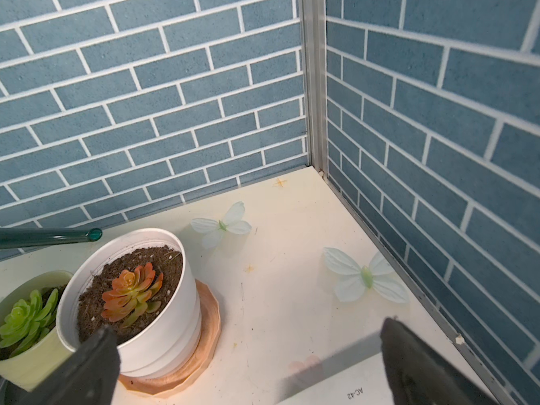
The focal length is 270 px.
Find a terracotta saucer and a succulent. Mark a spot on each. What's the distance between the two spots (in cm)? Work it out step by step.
Terracotta saucer: at (165, 386), depth: about 30.1 cm
Succulent: at (130, 294), depth: about 27.7 cm
Offset in the image plane: about 10.8 cm
Depth offset = 30.1 - 27.7 = 2.4 cm
Straight-line distance = sqrt(offset in the image plane^2 + depth offset^2) = sqrt(10.8^2 + 2.4^2) = 11.1 cm
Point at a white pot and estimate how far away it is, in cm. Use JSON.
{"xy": [160, 349], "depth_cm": 25.5}
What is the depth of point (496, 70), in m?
0.207
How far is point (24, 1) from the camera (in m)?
0.363
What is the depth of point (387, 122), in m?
0.352
